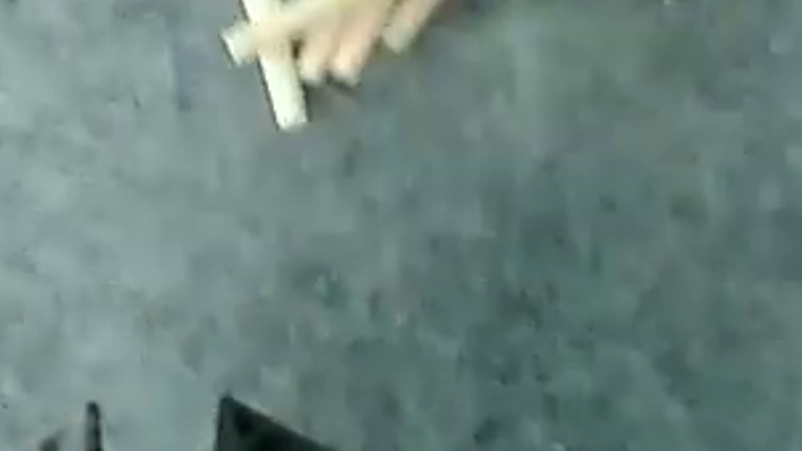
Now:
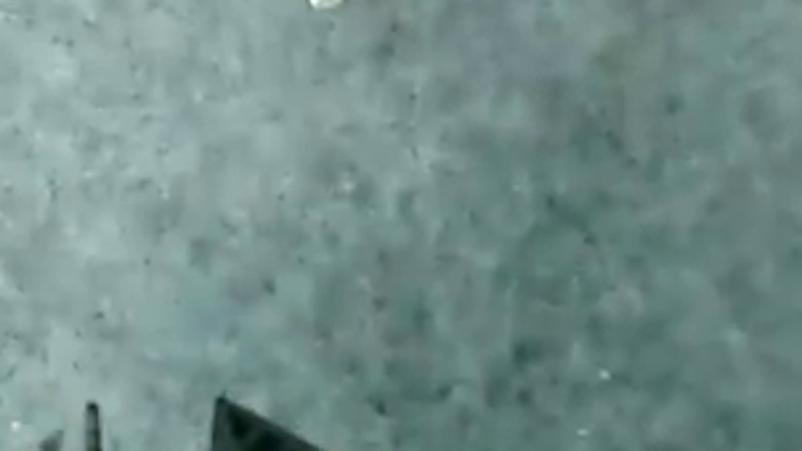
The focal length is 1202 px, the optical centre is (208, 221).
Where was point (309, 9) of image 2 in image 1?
[278, 131]
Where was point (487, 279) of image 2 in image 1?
[450, 368]
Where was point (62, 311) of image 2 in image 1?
[68, 411]
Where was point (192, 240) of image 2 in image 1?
[183, 341]
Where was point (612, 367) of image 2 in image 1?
[566, 441]
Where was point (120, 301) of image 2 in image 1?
[121, 399]
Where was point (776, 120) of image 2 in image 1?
[699, 214]
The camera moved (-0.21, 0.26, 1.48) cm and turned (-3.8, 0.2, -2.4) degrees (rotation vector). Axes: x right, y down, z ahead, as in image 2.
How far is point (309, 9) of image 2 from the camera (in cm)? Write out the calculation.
In image 1: (278, 131)
Lens distortion: small
With the camera's turn undone = (278, 131) rotated by (3.8, -0.2, 2.4) degrees = (280, 53)
Shift in y = 53 - 9 = 44 px
Pixels from centre = 53 - 221 = -168 px
Depth = (focal length * move down - pixels from centre * move ahead) / shift = (1202 * 0.26 - (-168) * 1.48) / 44 = (312.52 - (-248.64)) / 44 = 561.16 / 44 = 12.8 cm
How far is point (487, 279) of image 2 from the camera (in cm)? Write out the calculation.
In image 1: (450, 368)
Lens distortion: small
With the camera's turn undone = (450, 368) rotated by (3.8, -0.2, 2.4) degrees = (440, 297)
Shift in x = 440 - 487 = -47 px
Pixels from centre = 440 - 208 = 232 px
Depth = (focal length * move right - pixels from centre * move ahead) / shift = (1202 * (-0.21) - 232 * 1.48) / (-47) = (-252.42 - 343.36) / (-47) = -595.78 / (-47) = 12.7 cm
